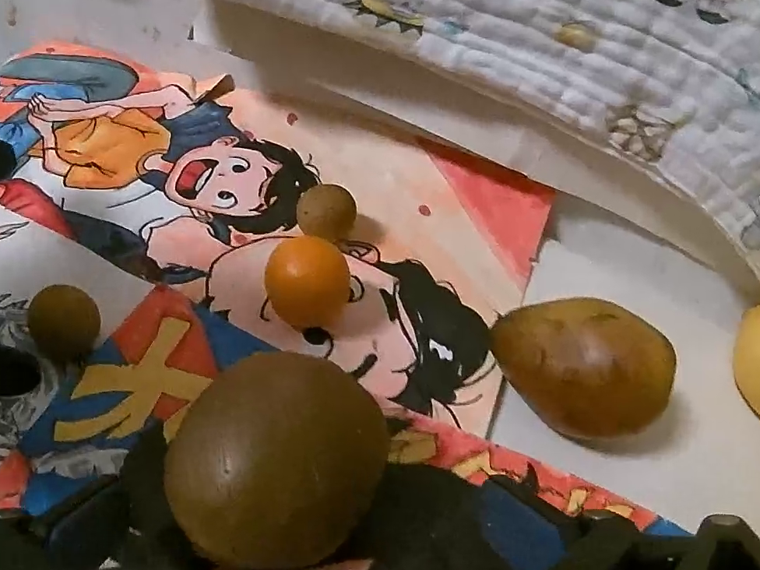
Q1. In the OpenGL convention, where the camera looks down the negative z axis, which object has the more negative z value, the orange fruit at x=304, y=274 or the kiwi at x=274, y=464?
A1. the orange fruit

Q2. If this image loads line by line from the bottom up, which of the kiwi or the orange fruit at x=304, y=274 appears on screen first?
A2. the kiwi

